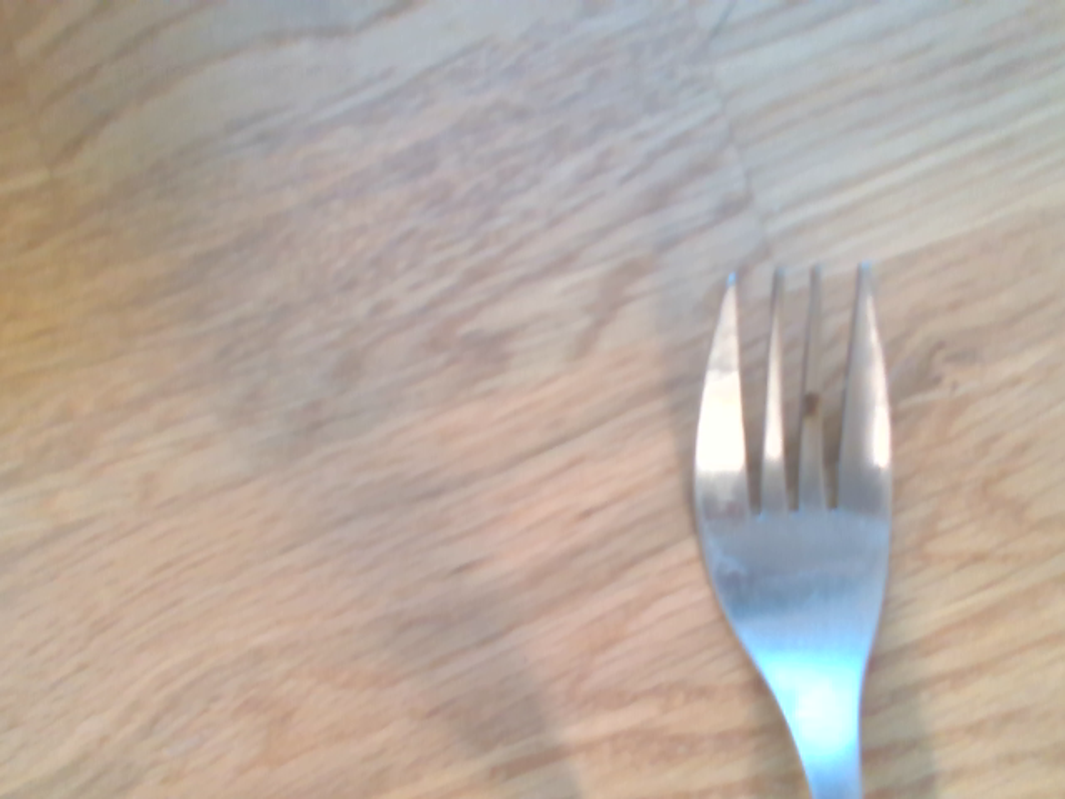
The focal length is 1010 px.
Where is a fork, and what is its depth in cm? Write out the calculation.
Location: (796, 575)
Endpoints: (699, 531), (889, 531)
Span in the image = 889 - 699 = 190 px
True span ~ 2.5 cm
Depth = focal length * true span / span in the image = 1010 * 2.5 / 190 = 13.3 cm
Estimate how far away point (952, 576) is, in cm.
13.7
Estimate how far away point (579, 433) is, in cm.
13.7
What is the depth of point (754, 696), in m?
0.136
